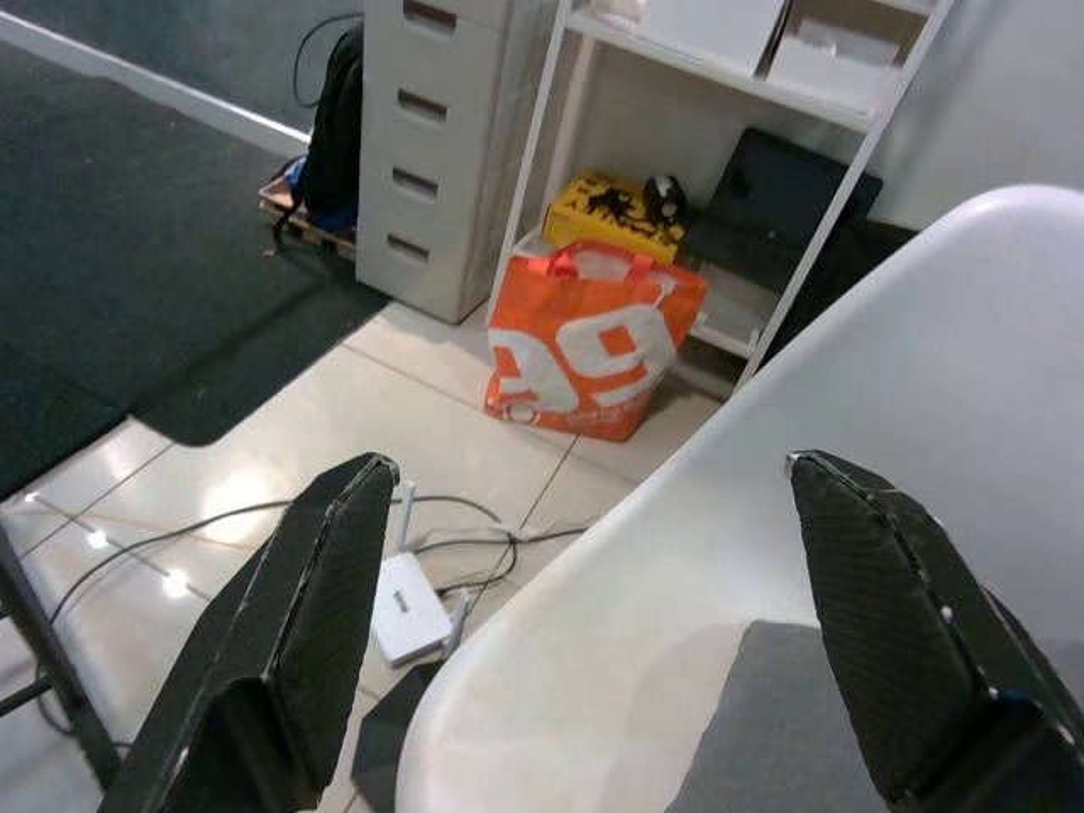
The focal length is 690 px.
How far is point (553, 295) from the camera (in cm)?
103.9
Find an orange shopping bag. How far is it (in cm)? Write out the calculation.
Location: (593, 320)
Endpoints: (562, 428), (615, 248)
Apparent size = sqrt((615 - 562)^2 + (428 - 248)^2) = 188 px
True size ≈ 31.3 cm
Distance = focal length * true size / apparent size = 690 * 31.3 / 188 = 114.9 cm
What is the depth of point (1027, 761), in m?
0.06
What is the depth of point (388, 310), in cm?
130.8
